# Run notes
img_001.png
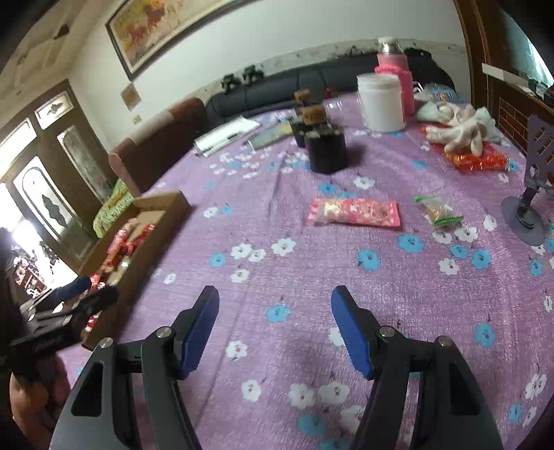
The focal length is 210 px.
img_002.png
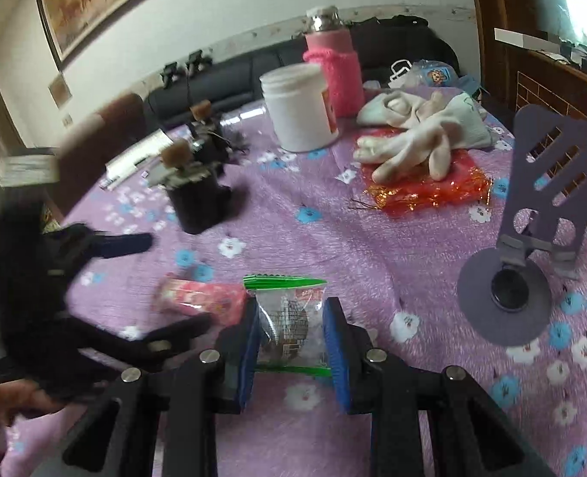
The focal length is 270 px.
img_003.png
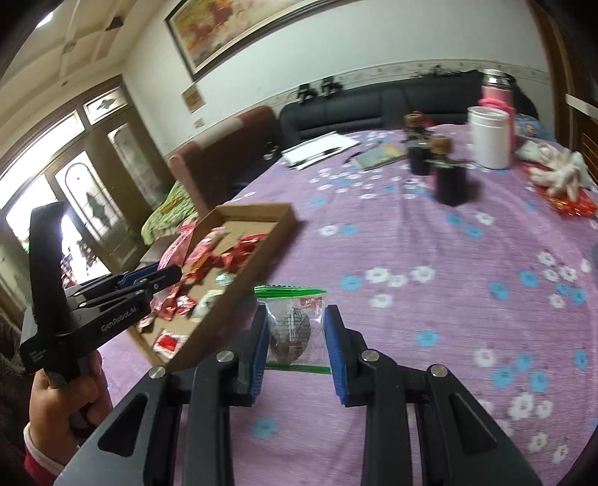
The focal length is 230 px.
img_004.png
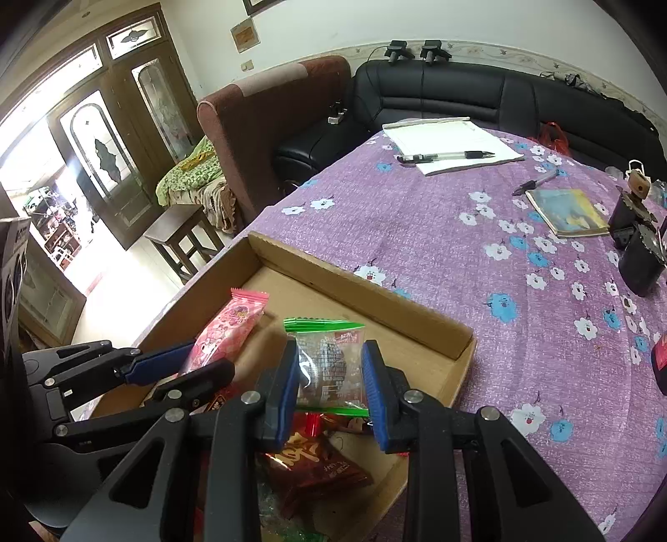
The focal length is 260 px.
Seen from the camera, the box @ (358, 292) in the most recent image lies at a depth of 169 millimetres.
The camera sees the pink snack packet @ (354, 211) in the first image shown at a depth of 203 millimetres.
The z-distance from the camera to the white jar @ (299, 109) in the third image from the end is 292 millimetres.
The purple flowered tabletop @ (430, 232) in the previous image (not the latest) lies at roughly 250 millimetres from the camera.
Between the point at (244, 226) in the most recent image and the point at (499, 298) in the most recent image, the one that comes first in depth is the point at (499, 298) in the most recent image.
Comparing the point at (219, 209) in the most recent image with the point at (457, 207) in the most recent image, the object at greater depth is the point at (219, 209) in the most recent image.
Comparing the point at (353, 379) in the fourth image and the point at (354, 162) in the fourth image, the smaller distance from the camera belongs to the point at (353, 379) in the fourth image.
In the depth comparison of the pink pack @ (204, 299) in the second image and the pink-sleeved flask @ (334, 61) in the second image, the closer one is the pink pack.
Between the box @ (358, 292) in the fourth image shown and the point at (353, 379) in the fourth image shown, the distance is 71 millimetres.
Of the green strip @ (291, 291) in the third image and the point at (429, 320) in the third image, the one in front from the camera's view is the green strip @ (291, 291) in the third image.
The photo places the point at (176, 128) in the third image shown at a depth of 2374 millimetres.
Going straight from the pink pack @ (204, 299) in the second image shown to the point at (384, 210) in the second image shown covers 164 millimetres.
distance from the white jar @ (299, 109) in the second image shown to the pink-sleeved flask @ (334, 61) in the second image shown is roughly 107 millimetres
